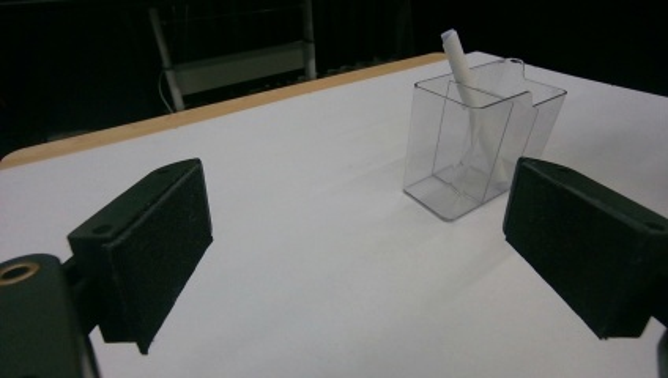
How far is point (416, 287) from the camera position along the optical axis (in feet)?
0.780

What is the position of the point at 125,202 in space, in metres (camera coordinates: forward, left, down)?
(0.073, 0.045, 0.003)

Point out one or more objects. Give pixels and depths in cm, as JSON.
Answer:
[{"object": "box", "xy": [481, 148], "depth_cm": 25.5}]

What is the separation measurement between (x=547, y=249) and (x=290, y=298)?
180mm

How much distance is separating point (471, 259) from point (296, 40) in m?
1.984

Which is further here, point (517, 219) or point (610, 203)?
point (517, 219)

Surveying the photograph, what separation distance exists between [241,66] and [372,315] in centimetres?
178.7

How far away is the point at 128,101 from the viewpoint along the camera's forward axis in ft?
5.745

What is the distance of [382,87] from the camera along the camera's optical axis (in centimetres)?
56.8

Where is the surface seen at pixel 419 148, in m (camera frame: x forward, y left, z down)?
(0.285, -0.071, -0.034)

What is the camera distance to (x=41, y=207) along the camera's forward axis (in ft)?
1.050

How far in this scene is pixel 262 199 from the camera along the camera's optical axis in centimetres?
32.4

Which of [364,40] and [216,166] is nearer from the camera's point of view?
[216,166]

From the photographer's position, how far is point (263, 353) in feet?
0.663

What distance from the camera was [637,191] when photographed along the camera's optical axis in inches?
12.58

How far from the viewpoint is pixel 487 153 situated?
0.264 metres

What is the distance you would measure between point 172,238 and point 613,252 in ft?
0.304
